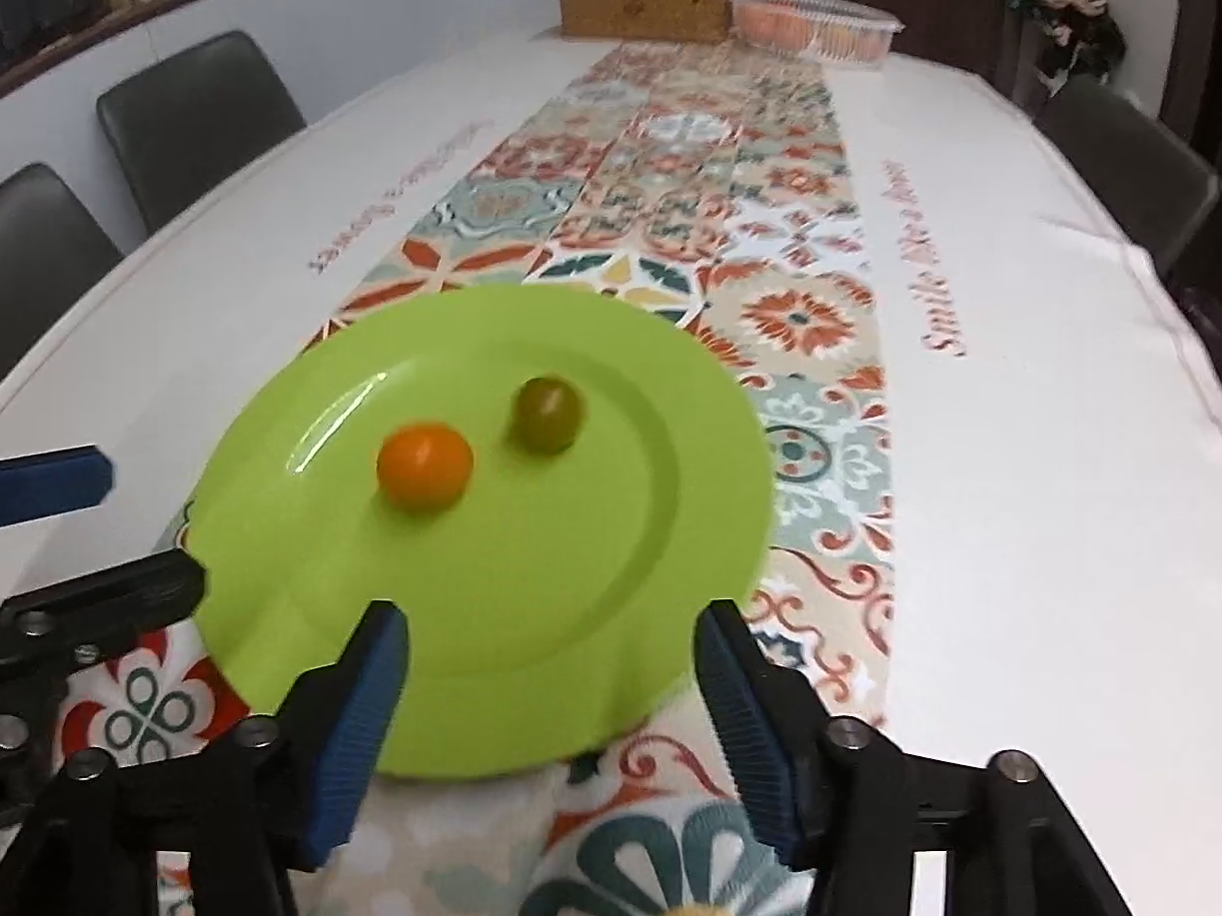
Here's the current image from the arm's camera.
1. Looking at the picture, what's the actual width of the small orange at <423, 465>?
3.5 cm
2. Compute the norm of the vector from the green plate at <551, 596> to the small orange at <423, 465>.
6.3 cm
